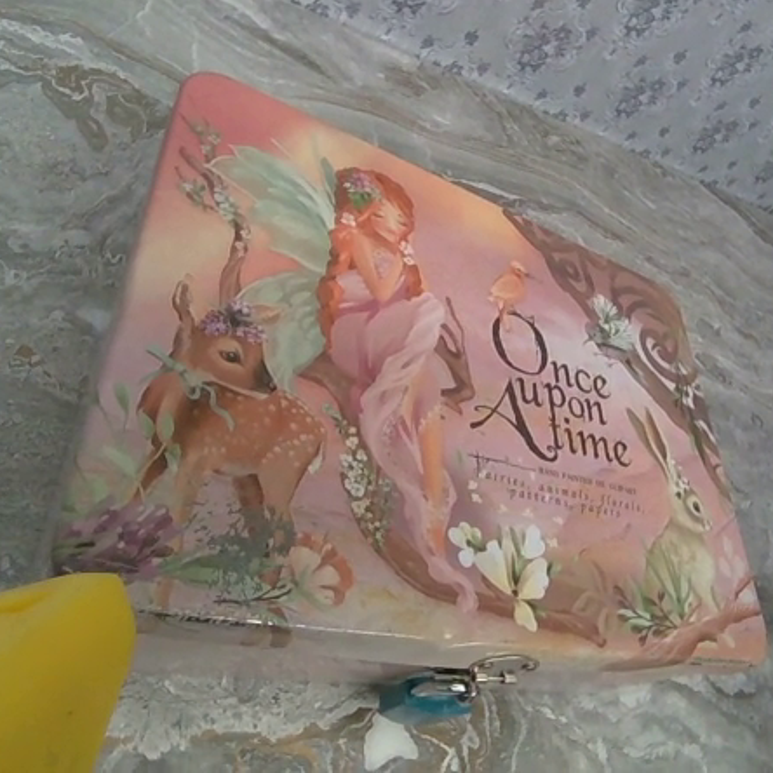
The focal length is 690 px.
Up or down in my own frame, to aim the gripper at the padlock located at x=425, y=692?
down
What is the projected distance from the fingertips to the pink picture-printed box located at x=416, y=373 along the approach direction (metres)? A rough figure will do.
0.13 m
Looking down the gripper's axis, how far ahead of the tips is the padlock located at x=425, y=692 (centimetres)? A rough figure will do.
8 cm
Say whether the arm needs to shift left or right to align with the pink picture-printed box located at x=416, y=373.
left
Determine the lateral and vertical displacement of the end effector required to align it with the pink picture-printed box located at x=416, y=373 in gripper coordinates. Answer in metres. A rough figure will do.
0.02 m left and 0.03 m down
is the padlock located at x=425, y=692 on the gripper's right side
no
